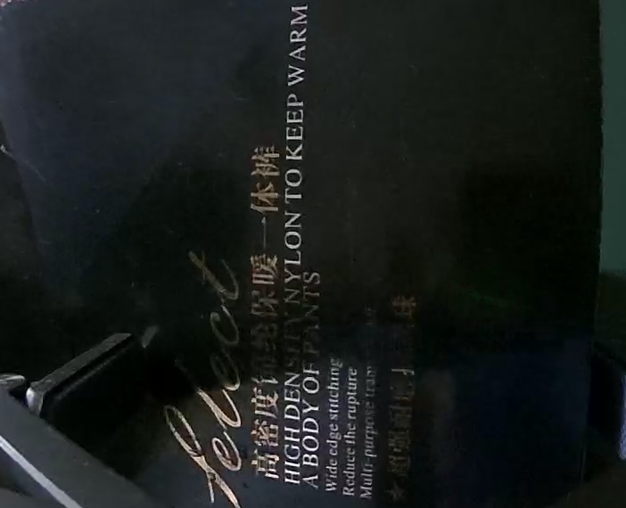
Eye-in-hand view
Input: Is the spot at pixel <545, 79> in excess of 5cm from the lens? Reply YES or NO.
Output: YES.
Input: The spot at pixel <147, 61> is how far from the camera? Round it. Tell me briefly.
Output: It's 13cm away.
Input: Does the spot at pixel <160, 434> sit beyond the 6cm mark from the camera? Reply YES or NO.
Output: YES.
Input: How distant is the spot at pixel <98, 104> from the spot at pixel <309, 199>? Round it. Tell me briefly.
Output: That's roughly 5cm.
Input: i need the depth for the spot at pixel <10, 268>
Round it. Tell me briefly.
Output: The camera is 15cm from the spot at pixel <10, 268>.
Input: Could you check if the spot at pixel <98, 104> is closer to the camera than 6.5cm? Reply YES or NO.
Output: NO.
